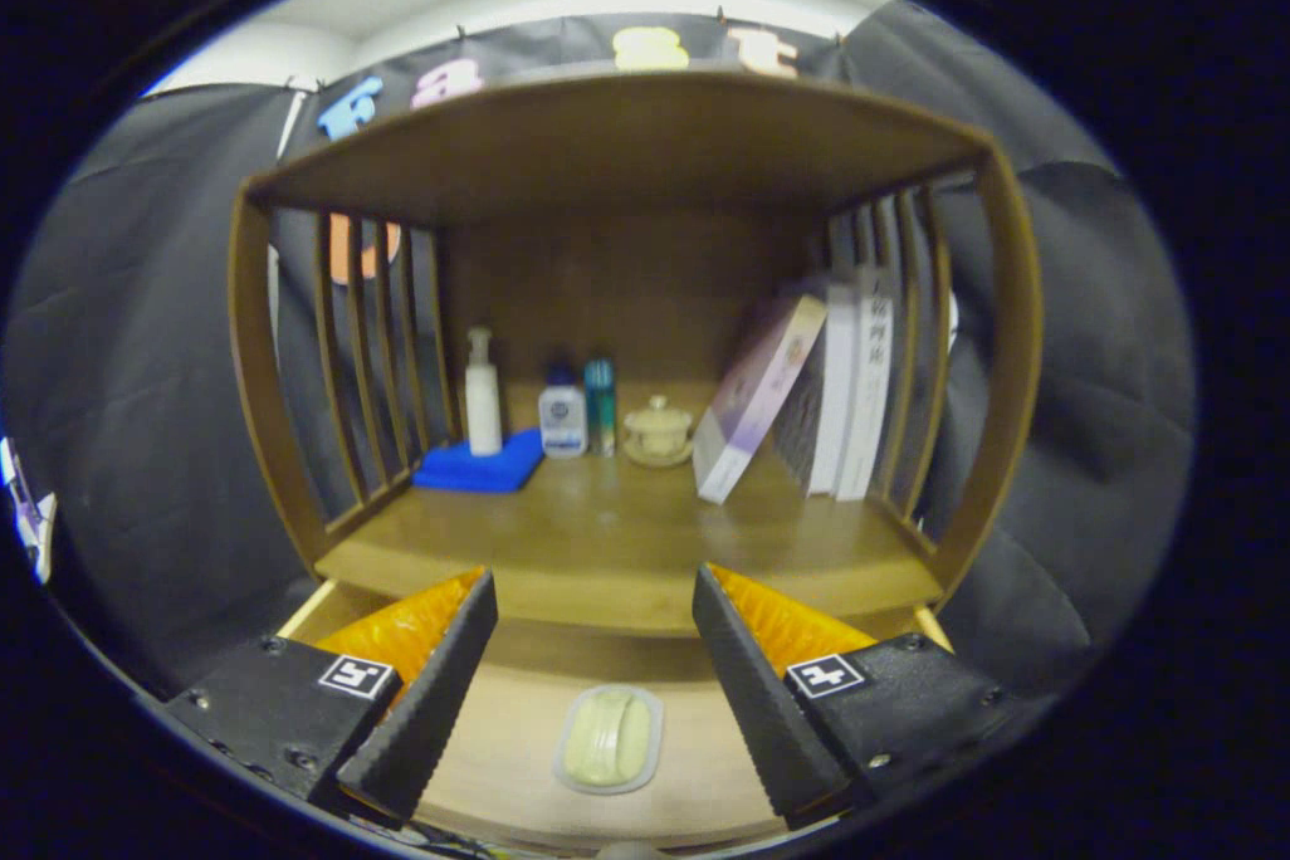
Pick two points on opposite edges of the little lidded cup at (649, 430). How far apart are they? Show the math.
True span ≈ 8.3 cm
Edge pixels: (623, 428), (691, 434)
Apparent span = √((691 − 623)² + (434 − 428)²) = 68 px
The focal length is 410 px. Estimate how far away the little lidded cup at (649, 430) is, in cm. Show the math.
Depth = focal length × true span / apparent span = 410 × 8.3 / 68 = 50.0 cm
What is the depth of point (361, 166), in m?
0.214
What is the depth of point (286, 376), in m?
0.884
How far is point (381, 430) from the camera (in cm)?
40.1
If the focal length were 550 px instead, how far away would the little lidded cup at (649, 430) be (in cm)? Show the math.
Depth = focal length × true span / apparent span = 550 × 8.3 / 68 = 67.1 cm
